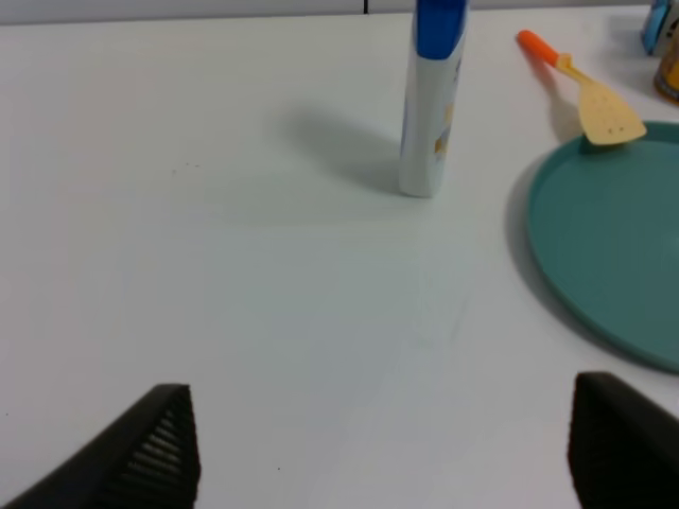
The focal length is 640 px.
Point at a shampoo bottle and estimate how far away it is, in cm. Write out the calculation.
Position in the image: (430, 101)
Endpoints: (405, 94), (455, 100)
Apparent size = √((455 − 405)² + (100 − 94)²) = 50 px
Actual size ≈ 3.1 cm
Distance from the camera = focal length × actual size ÷ apparent size = 640 × 3.1 ÷ 50 = 39.7 cm
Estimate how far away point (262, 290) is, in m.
0.408
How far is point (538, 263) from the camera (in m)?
0.412
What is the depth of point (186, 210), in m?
0.452
